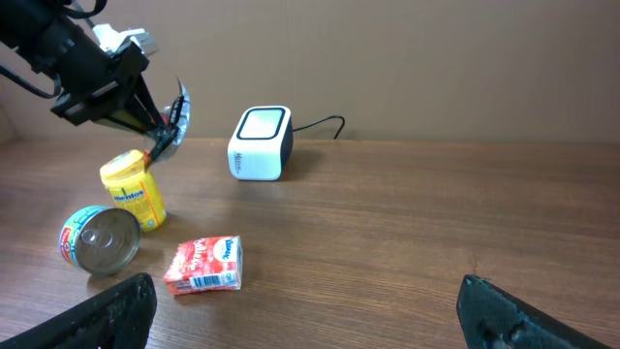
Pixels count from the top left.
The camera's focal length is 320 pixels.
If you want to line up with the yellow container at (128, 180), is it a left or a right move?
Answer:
Left
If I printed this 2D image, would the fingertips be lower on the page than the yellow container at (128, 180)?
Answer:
Yes
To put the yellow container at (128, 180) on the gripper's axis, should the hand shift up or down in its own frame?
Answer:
Down
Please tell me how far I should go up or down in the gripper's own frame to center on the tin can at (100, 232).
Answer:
Down: 12.7 cm
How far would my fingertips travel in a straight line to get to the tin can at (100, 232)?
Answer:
33.2 cm
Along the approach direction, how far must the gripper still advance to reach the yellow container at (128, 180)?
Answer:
27.0 cm
